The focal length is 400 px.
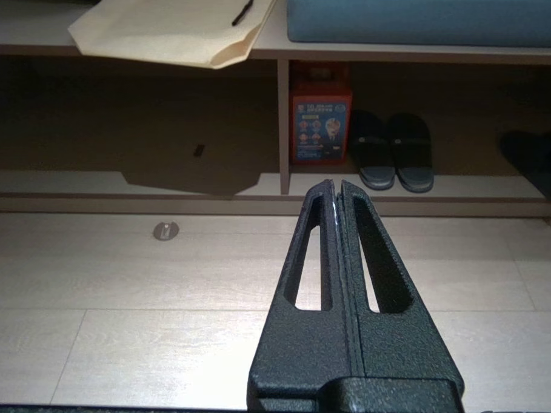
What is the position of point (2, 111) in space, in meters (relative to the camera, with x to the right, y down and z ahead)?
(-0.746, -0.260, 1.123)

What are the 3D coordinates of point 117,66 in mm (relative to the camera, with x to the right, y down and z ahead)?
(-474, -421, 1215)

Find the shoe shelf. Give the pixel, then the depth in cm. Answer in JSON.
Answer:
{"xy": [283, 132], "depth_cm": 78.4}

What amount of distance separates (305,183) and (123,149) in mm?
474

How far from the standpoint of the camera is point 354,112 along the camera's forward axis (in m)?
1.058

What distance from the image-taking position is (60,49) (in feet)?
2.215

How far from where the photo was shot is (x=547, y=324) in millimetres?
759

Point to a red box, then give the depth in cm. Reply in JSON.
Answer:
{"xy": [320, 118], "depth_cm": 88.4}

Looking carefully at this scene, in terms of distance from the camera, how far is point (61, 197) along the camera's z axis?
3.077 ft

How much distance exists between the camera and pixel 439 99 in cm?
113.8

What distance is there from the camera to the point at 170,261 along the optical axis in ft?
2.907

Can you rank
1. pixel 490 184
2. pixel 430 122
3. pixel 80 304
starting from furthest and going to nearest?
pixel 430 122 > pixel 490 184 > pixel 80 304

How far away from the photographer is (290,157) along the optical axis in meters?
0.960

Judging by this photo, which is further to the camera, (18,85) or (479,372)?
(18,85)

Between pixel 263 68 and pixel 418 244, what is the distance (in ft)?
2.309

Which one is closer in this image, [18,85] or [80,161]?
[80,161]

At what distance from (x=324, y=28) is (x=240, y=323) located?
563mm

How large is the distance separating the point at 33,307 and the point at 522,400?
3.143 feet

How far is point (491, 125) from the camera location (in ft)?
3.481
